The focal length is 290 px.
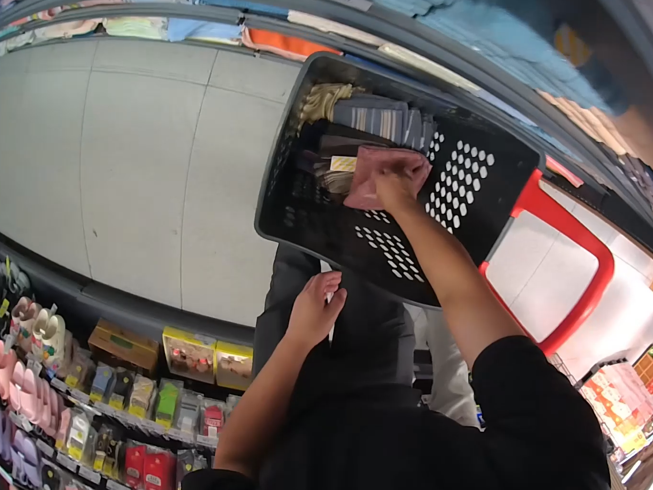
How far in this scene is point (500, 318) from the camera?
0.28 metres

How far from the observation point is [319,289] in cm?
46.0

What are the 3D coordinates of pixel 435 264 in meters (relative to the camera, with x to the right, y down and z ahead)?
(0.157, 0.028, 0.404)

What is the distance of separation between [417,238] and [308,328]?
0.23 meters

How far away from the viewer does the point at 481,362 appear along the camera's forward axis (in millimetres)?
265

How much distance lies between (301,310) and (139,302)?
1.60 metres

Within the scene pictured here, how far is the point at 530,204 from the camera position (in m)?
0.42

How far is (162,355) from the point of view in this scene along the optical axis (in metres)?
1.41

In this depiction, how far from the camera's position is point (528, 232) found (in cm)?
129.6

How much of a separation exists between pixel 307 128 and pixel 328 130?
8.5cm

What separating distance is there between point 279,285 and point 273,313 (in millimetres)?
112

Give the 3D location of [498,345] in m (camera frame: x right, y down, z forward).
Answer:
(0.180, 0.110, 0.260)

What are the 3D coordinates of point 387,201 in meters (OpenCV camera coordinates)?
(0.119, -0.087, 0.567)

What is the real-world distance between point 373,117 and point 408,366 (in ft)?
2.02

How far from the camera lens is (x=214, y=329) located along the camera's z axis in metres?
1.75

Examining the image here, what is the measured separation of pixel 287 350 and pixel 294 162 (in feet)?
2.03

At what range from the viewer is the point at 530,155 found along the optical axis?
1.389 feet

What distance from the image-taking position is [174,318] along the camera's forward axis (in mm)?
1627
